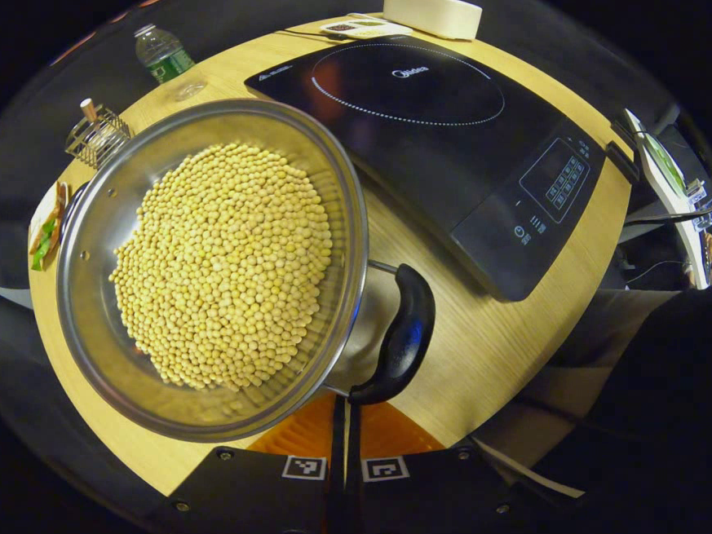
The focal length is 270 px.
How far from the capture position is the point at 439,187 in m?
0.16

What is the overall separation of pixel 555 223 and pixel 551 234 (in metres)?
0.01

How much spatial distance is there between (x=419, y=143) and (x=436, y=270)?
0.11 metres

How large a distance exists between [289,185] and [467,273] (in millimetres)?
158

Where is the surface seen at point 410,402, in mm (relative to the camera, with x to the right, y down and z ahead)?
(45, 121, 178)

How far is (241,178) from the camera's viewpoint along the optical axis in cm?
18.4

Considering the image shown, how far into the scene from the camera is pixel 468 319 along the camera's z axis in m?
0.19

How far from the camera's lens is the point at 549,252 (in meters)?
0.15

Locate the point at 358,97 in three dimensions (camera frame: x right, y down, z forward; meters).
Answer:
(0.005, -0.163, 0.178)

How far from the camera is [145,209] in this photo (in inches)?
7.07

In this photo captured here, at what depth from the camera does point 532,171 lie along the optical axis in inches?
6.29

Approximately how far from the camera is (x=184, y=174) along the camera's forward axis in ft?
0.59

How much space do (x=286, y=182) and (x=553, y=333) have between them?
0.901 feet

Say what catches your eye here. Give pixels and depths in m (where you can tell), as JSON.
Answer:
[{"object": "round stainless-steel pot", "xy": [210, 270]}, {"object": "light wooden desk", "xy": [471, 339], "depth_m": 0.185}, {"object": "black induction cooktop", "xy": [439, 143], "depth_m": 0.167}]

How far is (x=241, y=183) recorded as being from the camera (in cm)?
18.4
